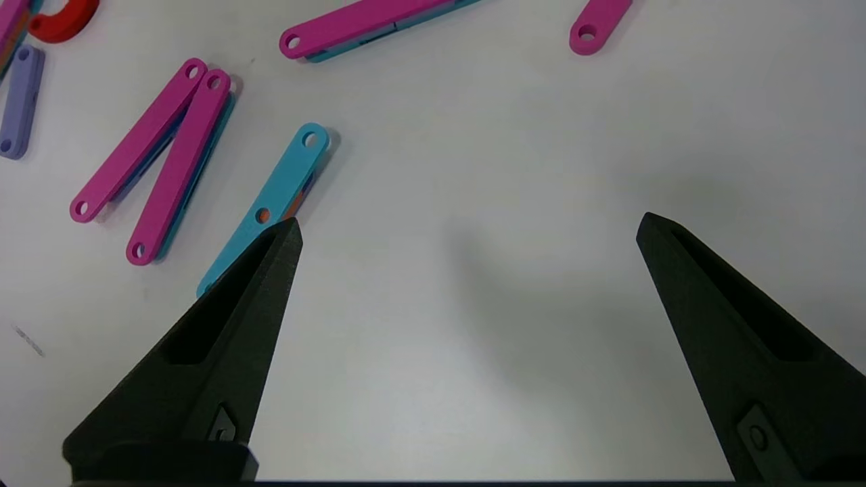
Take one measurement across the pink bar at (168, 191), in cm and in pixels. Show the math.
True size ≈ 12.8 cm
Opposite edges: (136, 264), (222, 71)
Size in pixels = sqrt((222 - 136)^2 + (264 - 71)^2) = 211 px
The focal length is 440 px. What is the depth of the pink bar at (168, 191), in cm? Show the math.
Depth = focal length * true size / size in pixels = 440 * 12.8 / 211 = 26.7 cm
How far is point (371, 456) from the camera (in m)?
0.216
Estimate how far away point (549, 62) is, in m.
0.234
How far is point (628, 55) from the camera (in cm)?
22.5
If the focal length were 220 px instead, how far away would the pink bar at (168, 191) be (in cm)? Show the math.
Depth = focal length * true size / size in pixels = 220 * 12.8 / 211 = 13.3 cm
